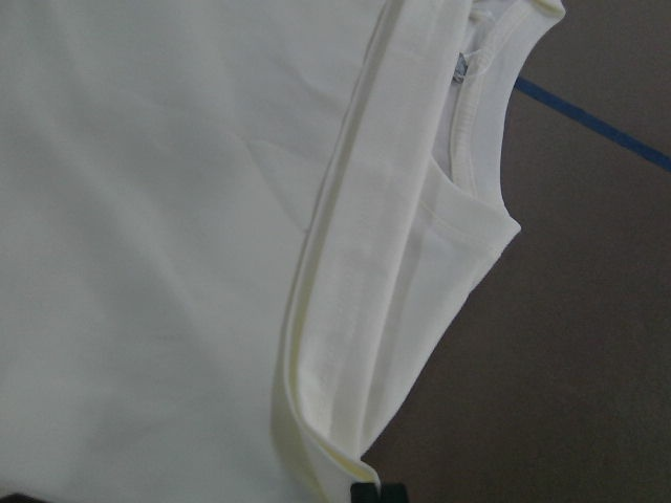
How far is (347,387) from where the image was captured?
0.599 feet

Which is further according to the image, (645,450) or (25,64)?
(645,450)

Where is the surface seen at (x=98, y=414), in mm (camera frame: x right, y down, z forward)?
(-83, 57, 168)

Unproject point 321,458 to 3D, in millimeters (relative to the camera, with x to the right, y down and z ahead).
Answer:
(-5, 71, 165)

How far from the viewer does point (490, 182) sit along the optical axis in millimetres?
247

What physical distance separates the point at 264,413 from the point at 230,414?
13mm

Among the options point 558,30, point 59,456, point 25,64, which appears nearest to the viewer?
point 59,456

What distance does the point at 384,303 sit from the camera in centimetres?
20.1

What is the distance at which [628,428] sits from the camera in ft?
0.751

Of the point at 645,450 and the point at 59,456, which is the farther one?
the point at 645,450

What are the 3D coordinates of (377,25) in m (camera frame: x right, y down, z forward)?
(0.022, -0.121, 0.262)

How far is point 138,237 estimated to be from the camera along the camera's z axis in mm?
190

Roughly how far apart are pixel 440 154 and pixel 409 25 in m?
0.080

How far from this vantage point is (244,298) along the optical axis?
19.5 centimetres

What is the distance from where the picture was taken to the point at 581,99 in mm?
293

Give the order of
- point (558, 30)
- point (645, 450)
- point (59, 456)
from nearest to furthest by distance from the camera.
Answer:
point (59, 456) < point (645, 450) < point (558, 30)

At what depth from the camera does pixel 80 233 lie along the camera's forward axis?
0.185m

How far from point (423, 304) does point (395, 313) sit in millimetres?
14

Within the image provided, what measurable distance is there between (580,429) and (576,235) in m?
0.098

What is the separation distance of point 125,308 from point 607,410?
219 millimetres

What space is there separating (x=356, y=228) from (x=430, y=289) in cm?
4.3

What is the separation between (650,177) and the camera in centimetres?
28.7

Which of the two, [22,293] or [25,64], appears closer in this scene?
[22,293]
